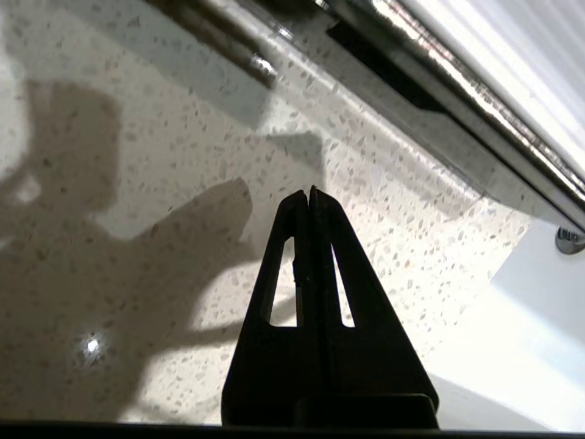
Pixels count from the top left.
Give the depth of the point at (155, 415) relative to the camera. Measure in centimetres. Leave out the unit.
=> 18.9
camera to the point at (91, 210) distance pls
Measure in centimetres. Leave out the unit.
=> 15.4
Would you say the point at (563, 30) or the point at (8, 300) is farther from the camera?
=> point at (8, 300)
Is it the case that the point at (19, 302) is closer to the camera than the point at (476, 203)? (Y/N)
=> Y
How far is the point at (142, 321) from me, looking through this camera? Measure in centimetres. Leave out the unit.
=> 17.4
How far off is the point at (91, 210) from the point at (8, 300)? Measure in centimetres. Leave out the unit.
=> 5.1
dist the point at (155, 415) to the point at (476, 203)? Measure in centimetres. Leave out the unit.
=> 19.6
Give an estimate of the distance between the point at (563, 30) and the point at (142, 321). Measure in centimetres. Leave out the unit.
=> 18.5
